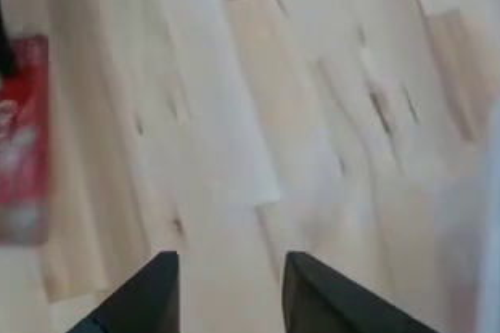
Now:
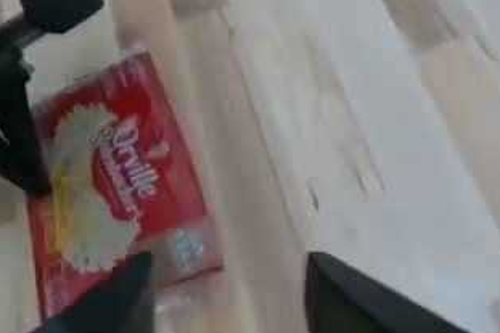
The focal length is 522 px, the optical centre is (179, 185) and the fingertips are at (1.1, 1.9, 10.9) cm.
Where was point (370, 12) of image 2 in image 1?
out of view
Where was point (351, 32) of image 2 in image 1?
out of view
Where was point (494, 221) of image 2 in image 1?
[265, 146]
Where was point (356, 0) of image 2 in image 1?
out of view
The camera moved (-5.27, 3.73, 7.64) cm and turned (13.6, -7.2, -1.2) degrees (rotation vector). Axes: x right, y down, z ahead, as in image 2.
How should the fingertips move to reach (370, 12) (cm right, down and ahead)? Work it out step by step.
Same point in image 1: out of view, so can't triangulate
Depth ≈ 31.2 cm
Right of the camera = (x - centre x) · depth / focal length = (370 - 179) · 31.2 / 522 = 11.4 cm
Down from the camera = (y - centre y) · depth / focal length = (12 - 185) · 31.2 / 522 = -10.3 cm
From the fingertips = (right, down, depth) - fingertips = (11.4, -10.3, 31.2) - (1.1, 1.9, 10.9) = (10.3, -12.2, 20.3) cm
Would the fingertips close on that exact spot? no
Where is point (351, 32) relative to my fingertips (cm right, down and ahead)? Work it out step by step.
Same point in image 1: out of view, so can't triangulate
Depth ≈ 30.9 cm
Right of the camera = (x - centre x) · depth / focal length = (351 - 179) · 30.9 / 522 = 10.2 cm
Down from the camera = (y - centre y) · depth / focal length = (32 - 185) · 30.9 / 522 = -9.1 cm
From the fingertips = (right, down, depth) - fingertips = (10.2, -9.1, 30.9) - (1.1, 1.9, 10.9) = (9.1, -11.0, 20.0) cm
Would the fingertips close on that exact spot? no
